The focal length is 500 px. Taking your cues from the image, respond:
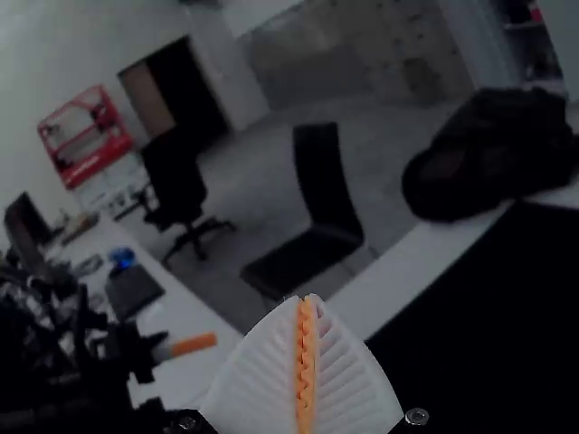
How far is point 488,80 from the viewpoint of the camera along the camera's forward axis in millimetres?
3584

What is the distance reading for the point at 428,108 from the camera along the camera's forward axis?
449.7 cm

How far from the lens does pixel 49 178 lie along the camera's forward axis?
16.072 feet

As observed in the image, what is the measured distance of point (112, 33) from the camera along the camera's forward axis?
16.941 feet

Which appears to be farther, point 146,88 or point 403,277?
point 146,88

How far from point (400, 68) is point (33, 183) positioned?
4091 mm

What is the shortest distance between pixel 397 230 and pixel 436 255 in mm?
1853

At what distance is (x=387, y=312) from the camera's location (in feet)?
2.827

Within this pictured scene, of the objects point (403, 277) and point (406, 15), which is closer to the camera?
point (403, 277)

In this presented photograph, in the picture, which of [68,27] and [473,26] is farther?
[68,27]

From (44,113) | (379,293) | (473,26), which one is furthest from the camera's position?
(44,113)

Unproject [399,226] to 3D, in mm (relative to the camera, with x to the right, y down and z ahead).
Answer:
(584, 1, 2796)

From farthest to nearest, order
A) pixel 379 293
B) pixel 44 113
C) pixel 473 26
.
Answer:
pixel 44 113 > pixel 473 26 > pixel 379 293

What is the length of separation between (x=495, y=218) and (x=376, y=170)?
9.219ft

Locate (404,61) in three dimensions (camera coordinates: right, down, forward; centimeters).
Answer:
(106.2, -161.7, 456.1)

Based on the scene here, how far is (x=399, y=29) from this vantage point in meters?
4.355

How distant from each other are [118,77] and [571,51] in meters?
4.752

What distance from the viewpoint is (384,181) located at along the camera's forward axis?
11.335ft

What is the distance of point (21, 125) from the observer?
460.5 cm

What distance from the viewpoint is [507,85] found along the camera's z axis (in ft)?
11.954

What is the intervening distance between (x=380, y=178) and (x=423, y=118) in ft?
3.601

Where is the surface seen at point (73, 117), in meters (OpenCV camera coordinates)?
(-2.446, -1.202, 4.880)

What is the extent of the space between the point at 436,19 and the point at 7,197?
470.7cm
